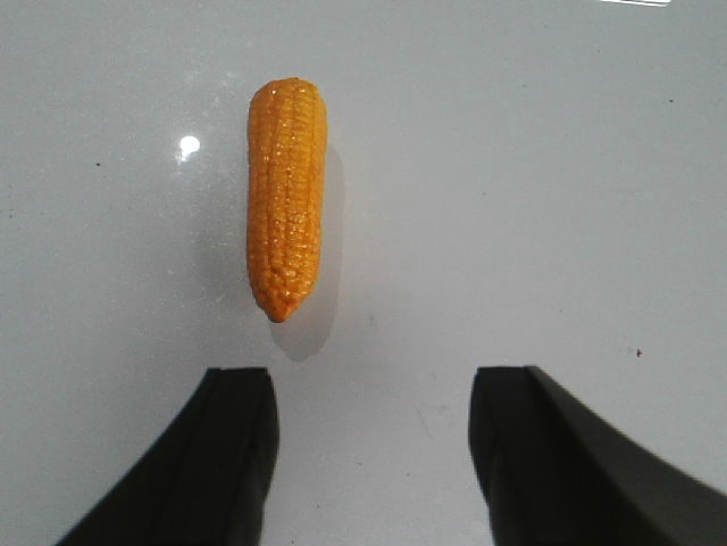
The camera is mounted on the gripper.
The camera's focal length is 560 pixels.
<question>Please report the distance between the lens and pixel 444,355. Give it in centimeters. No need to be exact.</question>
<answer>31</answer>
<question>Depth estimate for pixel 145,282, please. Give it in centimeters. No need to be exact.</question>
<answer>31</answer>
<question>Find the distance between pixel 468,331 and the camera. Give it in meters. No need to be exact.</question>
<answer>0.32</answer>
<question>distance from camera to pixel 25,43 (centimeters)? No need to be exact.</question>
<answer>36</answer>
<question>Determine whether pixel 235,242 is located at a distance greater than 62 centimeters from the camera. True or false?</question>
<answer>false</answer>
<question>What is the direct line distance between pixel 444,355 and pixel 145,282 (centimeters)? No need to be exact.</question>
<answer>17</answer>
